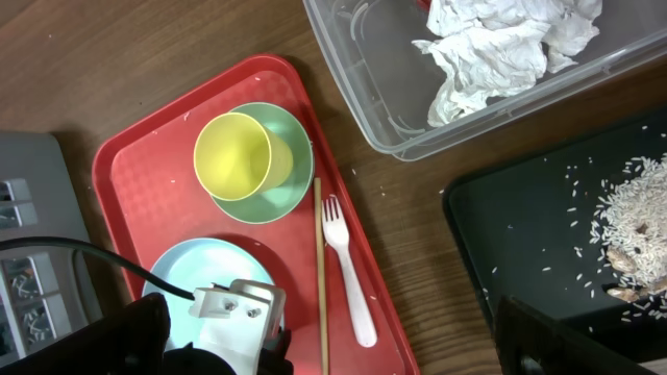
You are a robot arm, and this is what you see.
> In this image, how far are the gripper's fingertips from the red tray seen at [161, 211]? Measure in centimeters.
38.4 cm.
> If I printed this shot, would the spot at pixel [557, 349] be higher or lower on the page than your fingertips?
Lower.
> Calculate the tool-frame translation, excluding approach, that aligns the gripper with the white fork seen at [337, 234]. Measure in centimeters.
Right: 0.6 cm; down: 12.1 cm.
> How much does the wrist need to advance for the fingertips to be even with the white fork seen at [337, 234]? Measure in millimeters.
228 mm.
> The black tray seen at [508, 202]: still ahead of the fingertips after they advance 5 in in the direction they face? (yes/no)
Yes.
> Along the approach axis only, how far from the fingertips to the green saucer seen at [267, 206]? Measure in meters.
0.230 m.
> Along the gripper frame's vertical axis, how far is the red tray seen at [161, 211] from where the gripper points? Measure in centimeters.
Down: 13.0 cm.
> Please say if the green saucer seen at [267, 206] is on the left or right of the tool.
Left.
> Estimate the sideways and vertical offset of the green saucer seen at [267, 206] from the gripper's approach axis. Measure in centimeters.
Left: 6.5 cm; down: 8.9 cm.
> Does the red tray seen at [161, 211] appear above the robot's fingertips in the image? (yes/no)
Yes.
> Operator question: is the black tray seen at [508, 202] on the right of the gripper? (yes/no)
Yes.
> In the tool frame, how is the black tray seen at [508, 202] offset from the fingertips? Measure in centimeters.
Right: 16.8 cm; down: 7.6 cm; forward: 21.5 cm.
